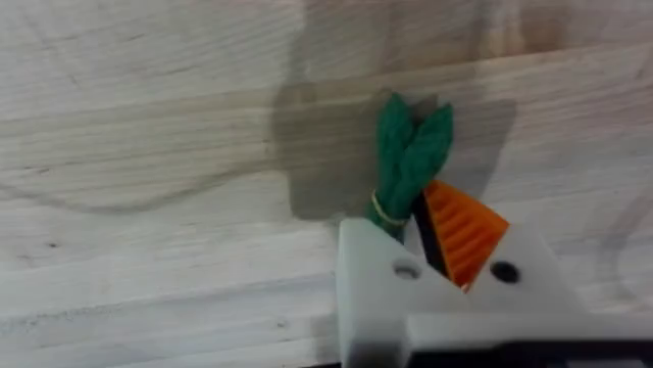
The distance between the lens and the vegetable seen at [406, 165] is 0.177m.
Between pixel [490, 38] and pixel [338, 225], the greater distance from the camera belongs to pixel [338, 225].
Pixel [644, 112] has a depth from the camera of 0.181m.
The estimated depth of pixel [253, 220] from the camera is 0.199m.
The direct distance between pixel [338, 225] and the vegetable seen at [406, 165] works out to 0.053m.
